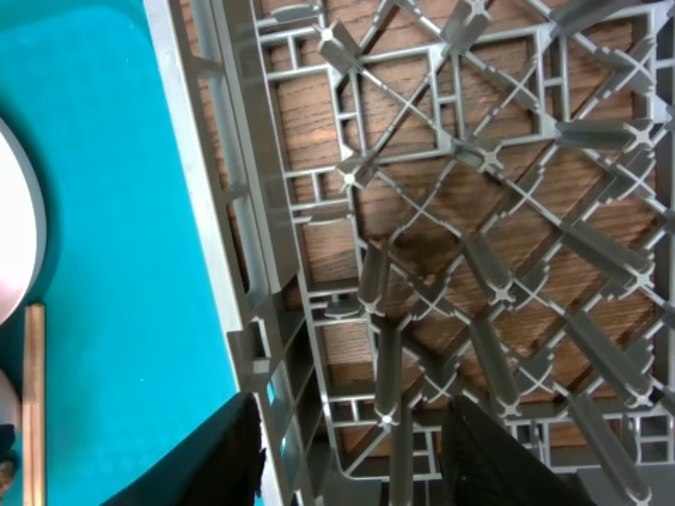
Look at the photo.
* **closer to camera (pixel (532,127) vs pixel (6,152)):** pixel (532,127)
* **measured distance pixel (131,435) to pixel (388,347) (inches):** 8.4
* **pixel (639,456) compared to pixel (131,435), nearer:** pixel (639,456)
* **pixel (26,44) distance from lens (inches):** 10.6
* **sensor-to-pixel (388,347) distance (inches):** 9.8
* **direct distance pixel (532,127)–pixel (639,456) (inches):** 8.2
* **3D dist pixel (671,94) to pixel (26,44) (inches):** 13.9
